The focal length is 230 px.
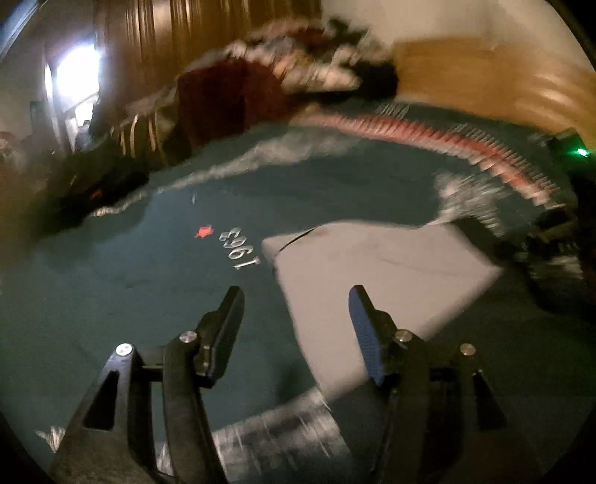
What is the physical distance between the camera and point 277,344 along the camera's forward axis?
0.184m

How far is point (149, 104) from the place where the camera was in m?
1.133

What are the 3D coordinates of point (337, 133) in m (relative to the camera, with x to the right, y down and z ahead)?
(0.144, -0.346, 0.693)

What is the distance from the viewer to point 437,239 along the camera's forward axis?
0.777ft

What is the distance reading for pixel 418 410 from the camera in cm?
4.1

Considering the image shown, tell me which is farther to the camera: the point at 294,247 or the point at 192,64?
the point at 192,64

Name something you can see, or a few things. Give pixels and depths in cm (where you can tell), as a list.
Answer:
- bright doorway (75, 75)
- wooden wardrobe (209, 33)
- wooden headboard (484, 75)
- grey panel (372, 268): 20.4 cm

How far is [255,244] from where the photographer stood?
0.301m

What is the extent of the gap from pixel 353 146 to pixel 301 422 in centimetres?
58.9

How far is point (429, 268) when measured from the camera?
20.1 centimetres

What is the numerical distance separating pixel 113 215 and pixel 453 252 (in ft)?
2.299

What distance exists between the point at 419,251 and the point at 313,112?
3.766 ft

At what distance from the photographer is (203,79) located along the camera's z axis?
925 mm

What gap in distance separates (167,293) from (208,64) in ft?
4.317

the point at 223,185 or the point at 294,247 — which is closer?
the point at 294,247

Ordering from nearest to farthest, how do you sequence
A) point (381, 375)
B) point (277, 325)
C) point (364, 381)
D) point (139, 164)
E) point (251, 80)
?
point (381, 375) < point (364, 381) < point (277, 325) < point (139, 164) < point (251, 80)

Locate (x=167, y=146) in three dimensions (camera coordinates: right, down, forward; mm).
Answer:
(-450, -325, 677)

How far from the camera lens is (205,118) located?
102.0 cm
